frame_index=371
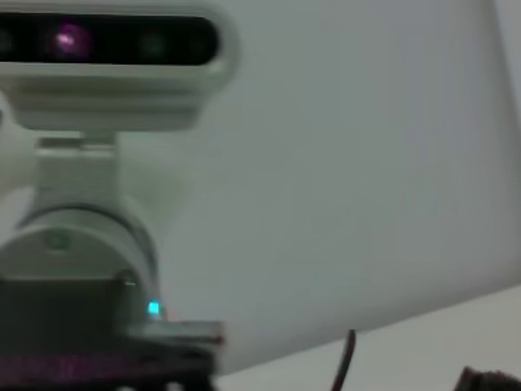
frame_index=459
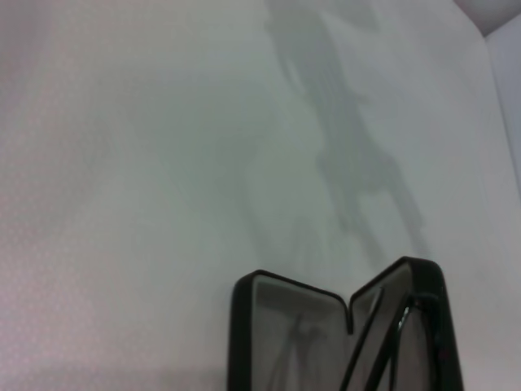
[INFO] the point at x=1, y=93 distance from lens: 170 mm
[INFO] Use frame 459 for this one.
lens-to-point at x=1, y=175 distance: 160 mm
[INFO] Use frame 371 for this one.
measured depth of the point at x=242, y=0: 774 mm
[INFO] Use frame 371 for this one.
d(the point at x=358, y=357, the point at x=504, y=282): 197 mm
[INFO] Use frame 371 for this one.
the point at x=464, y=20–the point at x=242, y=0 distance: 212 mm
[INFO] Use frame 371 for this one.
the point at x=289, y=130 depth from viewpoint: 804 mm
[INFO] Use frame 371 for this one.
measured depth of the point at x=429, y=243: 858 mm
